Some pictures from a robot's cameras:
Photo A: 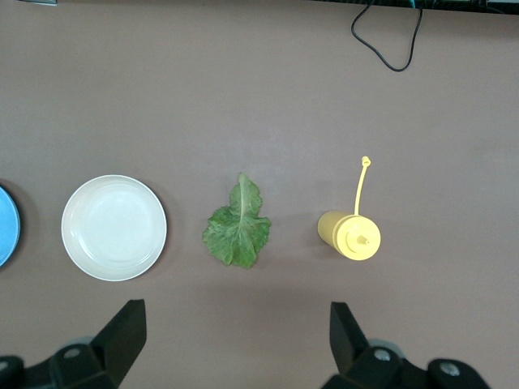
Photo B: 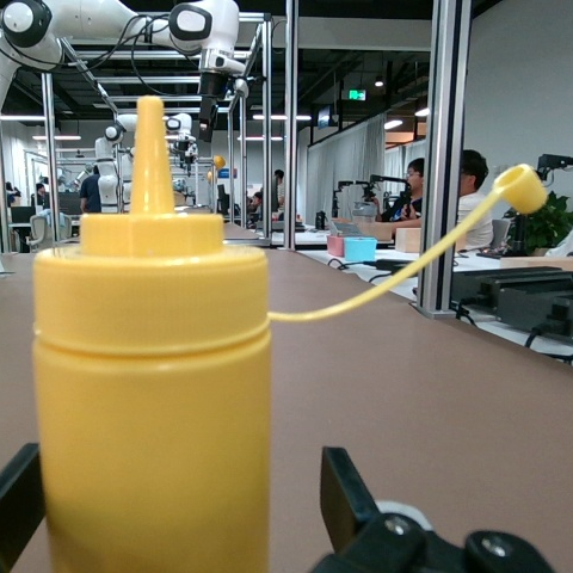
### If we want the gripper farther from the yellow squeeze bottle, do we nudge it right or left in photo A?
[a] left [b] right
a

